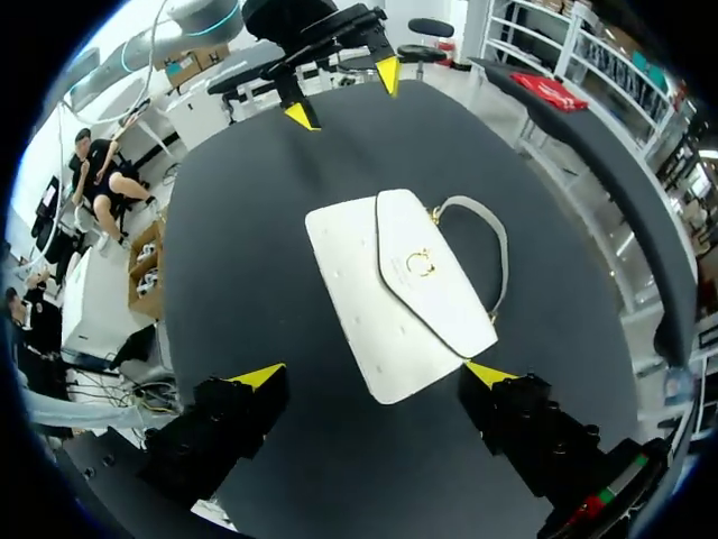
Seen from the camera, the bag at (393, 292) lies at a depth of 20.1 centimetres.
Along the camera's viewing axis, the spot at pixel (349, 245) is 22.5 centimetres out.
The camera is separated from the spot at pixel (511, 151) by 37.8 centimetres.
